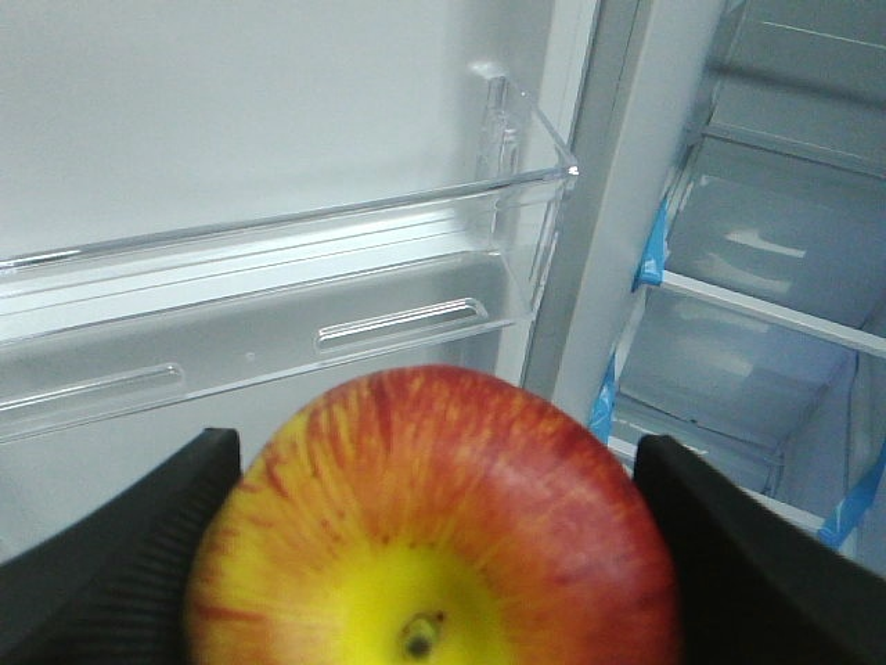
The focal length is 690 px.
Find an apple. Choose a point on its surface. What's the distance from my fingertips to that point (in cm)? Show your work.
Where the fingertips would meet: pixel (440, 480), depth ≈ 12.0 cm
Apple: pixel (429, 518), depth ≈ 8.9 cm
Ahead = object depth - fingertip depth = 8.9 - 12.0 = -3.1 cm
Right of the fingertips ≈ -0.1 cm
Down from the fingertips ≈ -0.3 cm
Total distance = √(ahead² + right² + down²) = √((-3.1)² + (-0.1)² + (-0.3)²) = 3.1 cm
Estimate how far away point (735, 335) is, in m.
1.126
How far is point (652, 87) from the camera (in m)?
0.443
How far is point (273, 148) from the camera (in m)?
0.314
